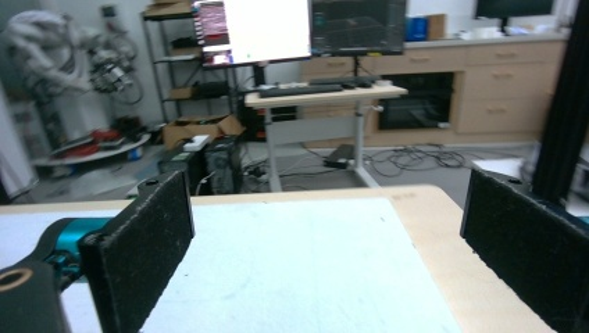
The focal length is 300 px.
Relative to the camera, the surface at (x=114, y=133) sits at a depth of 277.5 centimeters.
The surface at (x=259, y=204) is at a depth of 48.3 centimeters.
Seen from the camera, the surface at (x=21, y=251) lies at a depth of 40.1 centimeters.
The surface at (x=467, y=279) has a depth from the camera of 34.1 centimeters.
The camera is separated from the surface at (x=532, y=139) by 262.0 centimeters.
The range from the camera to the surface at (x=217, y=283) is 32.8 centimeters.
